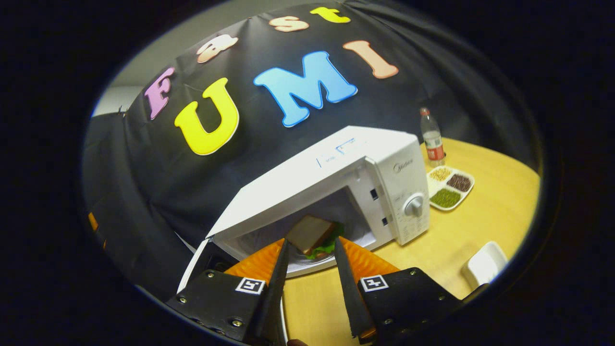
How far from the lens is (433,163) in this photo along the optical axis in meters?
0.400

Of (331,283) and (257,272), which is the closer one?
(257,272)

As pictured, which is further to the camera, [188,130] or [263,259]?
[188,130]

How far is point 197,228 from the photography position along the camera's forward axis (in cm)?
54.8

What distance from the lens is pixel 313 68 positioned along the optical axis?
484 mm

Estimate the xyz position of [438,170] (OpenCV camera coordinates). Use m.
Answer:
(0.424, -0.022, 0.368)

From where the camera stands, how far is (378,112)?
1.828 feet

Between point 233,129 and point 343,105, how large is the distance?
1.450 ft

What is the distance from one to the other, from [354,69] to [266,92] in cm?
39.6

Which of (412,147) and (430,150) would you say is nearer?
(412,147)

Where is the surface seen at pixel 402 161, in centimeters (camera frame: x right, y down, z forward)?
(12.7, -2.3, 17.8)

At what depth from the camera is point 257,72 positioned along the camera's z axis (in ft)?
1.518

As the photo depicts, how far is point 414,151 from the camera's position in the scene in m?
0.174

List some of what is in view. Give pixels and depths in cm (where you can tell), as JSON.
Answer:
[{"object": "sandwich", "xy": [315, 235]}, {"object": "open microwave", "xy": [336, 178], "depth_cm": 21.5}]

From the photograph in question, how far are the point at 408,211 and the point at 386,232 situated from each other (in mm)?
88

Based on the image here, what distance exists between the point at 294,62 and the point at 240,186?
63.5 cm

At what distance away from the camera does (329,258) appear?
12.02 inches

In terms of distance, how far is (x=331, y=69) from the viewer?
49.0 centimetres
